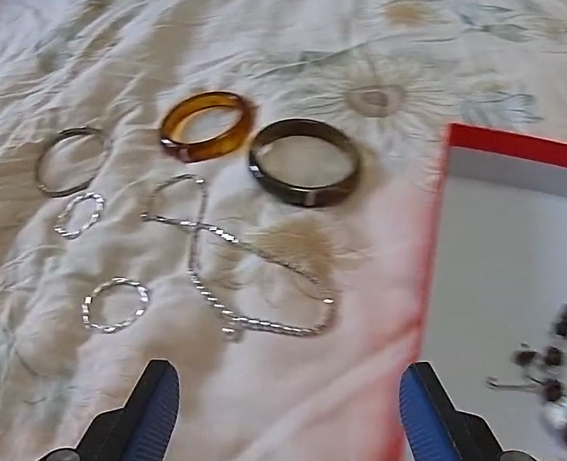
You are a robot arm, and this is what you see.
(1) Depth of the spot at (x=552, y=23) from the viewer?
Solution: 17.5 inches
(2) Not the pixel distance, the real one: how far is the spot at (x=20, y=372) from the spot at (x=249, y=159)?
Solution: 7.5 inches
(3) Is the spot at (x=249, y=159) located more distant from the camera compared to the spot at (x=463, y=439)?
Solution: Yes
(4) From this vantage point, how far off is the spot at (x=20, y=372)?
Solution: 8.8 inches
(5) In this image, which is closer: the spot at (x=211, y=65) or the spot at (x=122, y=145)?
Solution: The spot at (x=122, y=145)
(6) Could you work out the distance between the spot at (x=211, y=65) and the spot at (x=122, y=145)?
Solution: 5.1 inches
